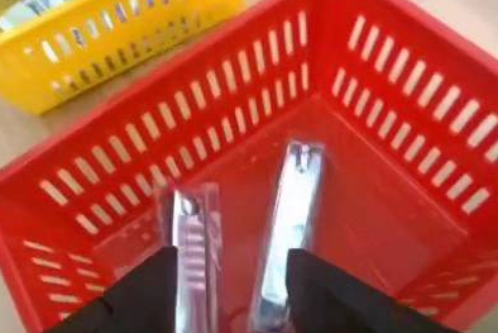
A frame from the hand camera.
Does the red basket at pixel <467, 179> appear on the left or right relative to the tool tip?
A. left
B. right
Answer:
B
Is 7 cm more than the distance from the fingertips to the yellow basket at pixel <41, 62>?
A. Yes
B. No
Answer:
B
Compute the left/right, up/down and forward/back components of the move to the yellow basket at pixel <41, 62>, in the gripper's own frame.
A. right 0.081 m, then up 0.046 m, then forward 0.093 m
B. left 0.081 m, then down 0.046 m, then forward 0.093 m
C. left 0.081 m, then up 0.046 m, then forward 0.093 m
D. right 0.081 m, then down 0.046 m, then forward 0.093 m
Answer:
C
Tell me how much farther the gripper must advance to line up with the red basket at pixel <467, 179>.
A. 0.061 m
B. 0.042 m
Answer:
B
